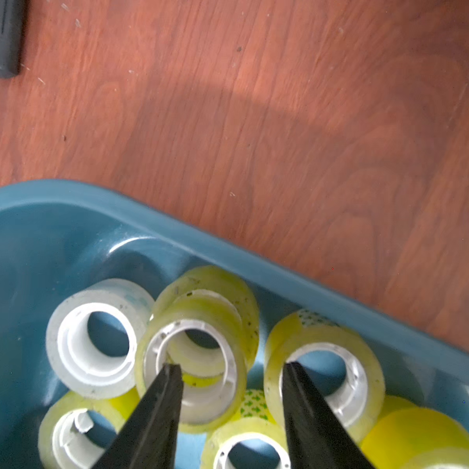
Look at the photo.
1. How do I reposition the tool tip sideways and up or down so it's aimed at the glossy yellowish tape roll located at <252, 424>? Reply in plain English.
Aligning the claw with the glossy yellowish tape roll located at <252, 424> in the gripper's frame takes 0.006 m to the right and 0.030 m down.
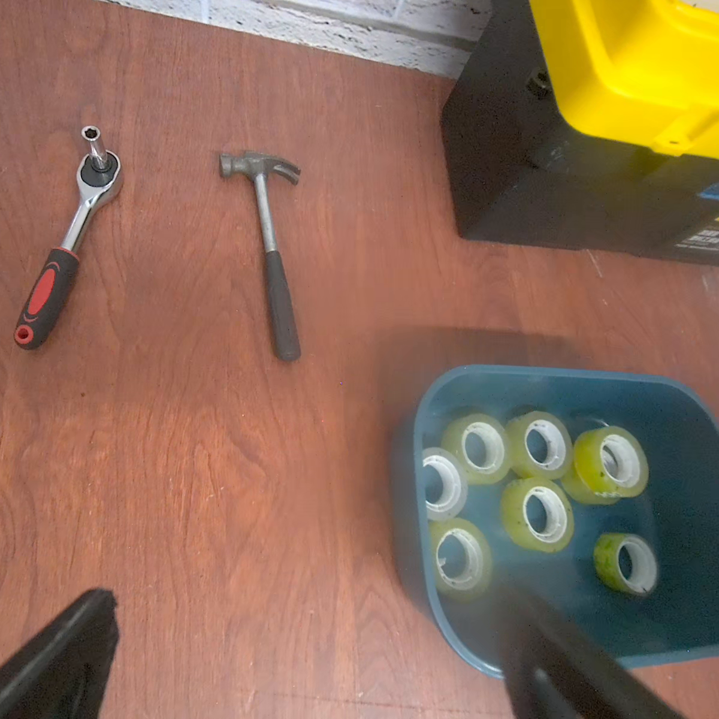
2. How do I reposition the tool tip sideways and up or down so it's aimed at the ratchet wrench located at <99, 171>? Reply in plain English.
Aligning the claw with the ratchet wrench in the gripper's frame takes 0.156 m to the left and 0.076 m up.
